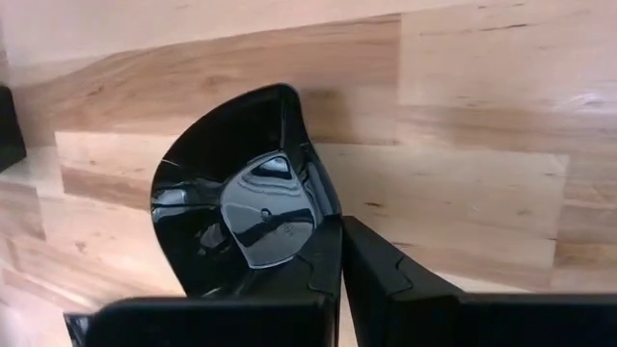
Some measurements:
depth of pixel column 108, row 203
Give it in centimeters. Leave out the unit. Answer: 19.8
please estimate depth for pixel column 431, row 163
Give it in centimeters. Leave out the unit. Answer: 10.7
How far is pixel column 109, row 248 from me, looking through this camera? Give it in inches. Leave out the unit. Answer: 8.2
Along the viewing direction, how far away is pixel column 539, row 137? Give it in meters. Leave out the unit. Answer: 0.092
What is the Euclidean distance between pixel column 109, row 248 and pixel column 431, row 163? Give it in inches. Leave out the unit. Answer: 8.3
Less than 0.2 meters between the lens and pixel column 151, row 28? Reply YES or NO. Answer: YES.
